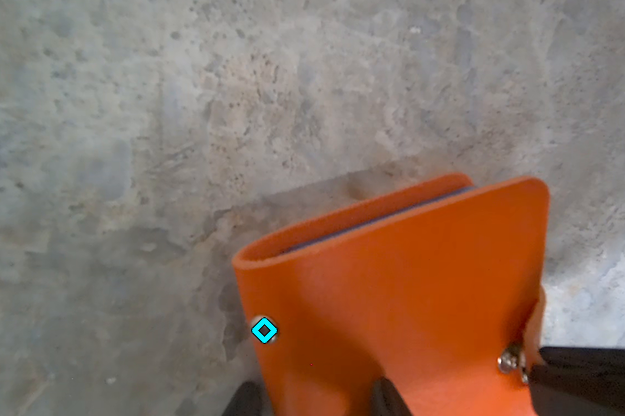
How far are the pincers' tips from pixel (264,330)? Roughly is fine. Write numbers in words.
three centimetres
